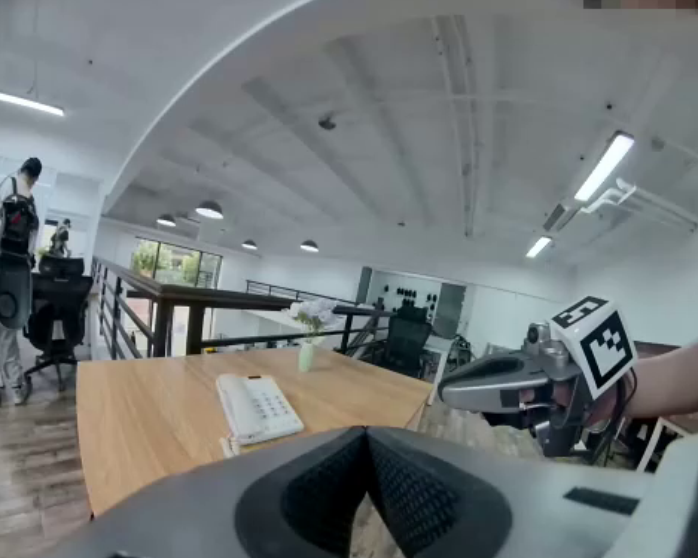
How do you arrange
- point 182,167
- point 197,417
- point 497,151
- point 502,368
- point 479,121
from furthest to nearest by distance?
point 182,167, point 497,151, point 479,121, point 197,417, point 502,368

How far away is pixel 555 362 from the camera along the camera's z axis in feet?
0.502

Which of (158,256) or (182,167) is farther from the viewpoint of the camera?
(158,256)

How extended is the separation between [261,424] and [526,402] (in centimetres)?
48.6

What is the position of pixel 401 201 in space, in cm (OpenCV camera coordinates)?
(114.7, -176.6, 496.9)

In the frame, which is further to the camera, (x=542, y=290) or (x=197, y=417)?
(x=542, y=290)

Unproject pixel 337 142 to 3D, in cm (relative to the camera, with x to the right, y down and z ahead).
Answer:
(-21.2, -226.2, 352.9)

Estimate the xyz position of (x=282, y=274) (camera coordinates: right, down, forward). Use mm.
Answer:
(-2091, -166, 6983)

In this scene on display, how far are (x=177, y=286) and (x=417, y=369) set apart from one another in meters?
2.294

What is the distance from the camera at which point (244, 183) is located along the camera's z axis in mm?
5043

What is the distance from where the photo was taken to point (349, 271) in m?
6.452

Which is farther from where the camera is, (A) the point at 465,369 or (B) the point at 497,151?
(B) the point at 497,151

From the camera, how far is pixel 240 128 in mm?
3347

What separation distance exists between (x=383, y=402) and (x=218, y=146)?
16.235ft

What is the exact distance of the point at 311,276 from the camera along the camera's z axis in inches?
265.62

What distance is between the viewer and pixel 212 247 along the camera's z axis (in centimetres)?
659.0

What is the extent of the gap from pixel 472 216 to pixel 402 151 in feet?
6.926

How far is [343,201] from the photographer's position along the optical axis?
5505mm

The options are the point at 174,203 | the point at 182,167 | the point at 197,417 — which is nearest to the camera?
the point at 197,417

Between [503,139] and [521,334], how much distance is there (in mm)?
4331

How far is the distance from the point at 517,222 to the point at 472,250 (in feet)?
4.836

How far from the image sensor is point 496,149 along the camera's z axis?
2.511 metres

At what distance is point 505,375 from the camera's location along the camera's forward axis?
178 millimetres
